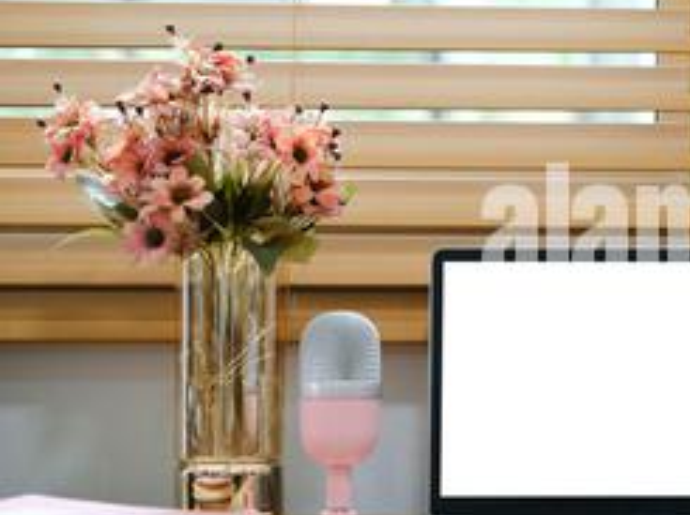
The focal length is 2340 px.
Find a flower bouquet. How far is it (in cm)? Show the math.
Position in the image: (221, 240)
Endpoints: (170, 26), (254, 505)
Size in pixels = sqrt((254 - 170)^2 + (505 - 26)^2) = 486 px
Actual size ≈ 35.5 cm
Depth = focal length * actual size / size in pixels = 2340 * 35.5 / 486 = 170.9 cm
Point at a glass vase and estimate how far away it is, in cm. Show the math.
Position in the image: (229, 384)
Endpoints: (223, 243), (232, 507)
Size in pixels = sqrt((232 - 223)^2 + (507 - 243)^2) = 264 px
Actual size ≈ 19.5 cm
Depth = focal length * actual size / size in pixels = 2340 * 19.5 / 264 = 172.8 cm
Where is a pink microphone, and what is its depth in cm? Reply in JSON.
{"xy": [339, 431], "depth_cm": 164.2}
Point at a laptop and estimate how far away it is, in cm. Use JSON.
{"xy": [629, 412], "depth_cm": 174.3}
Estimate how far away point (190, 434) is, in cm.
171.5
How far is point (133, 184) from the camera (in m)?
1.678
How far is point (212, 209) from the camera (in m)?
1.697
